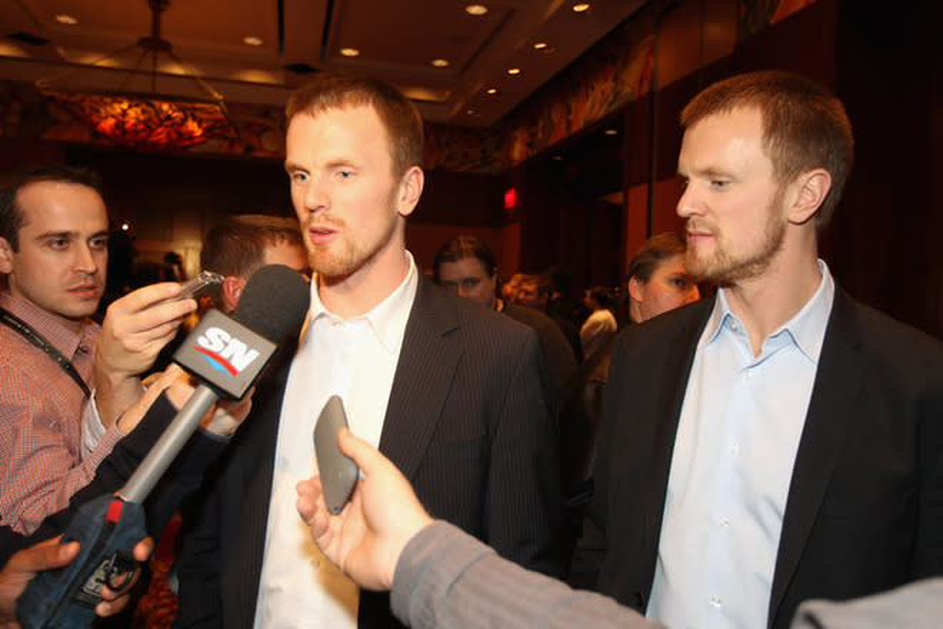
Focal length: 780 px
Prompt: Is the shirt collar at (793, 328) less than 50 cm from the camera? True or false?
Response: false

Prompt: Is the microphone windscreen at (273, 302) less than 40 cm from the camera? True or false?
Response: false

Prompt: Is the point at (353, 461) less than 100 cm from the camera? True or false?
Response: true

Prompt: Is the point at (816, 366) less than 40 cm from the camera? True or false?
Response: false

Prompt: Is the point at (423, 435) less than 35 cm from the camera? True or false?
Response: false

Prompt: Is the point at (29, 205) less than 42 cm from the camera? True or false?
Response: false

